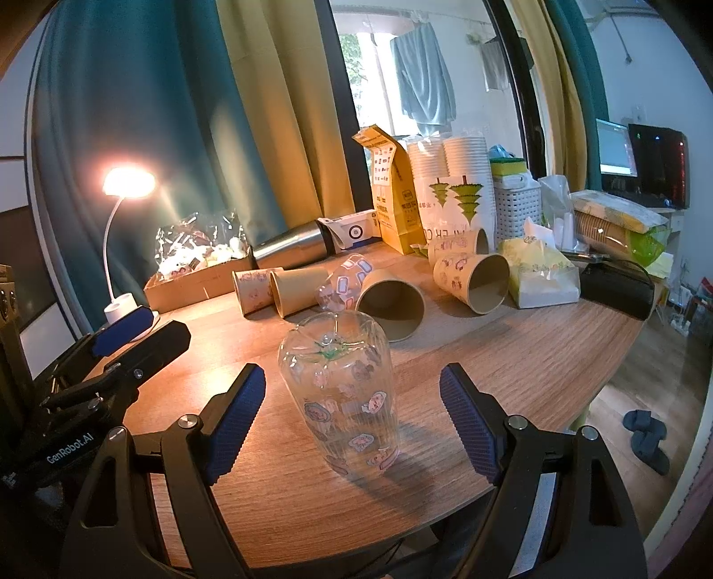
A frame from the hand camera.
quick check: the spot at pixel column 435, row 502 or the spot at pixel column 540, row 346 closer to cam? the spot at pixel column 435, row 502
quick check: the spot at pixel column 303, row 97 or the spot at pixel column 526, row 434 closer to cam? the spot at pixel column 526, row 434
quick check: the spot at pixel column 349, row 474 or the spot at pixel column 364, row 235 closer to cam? the spot at pixel column 349, row 474
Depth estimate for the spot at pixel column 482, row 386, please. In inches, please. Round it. 8 in
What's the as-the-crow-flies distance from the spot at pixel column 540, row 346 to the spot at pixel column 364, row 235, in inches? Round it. 19 in
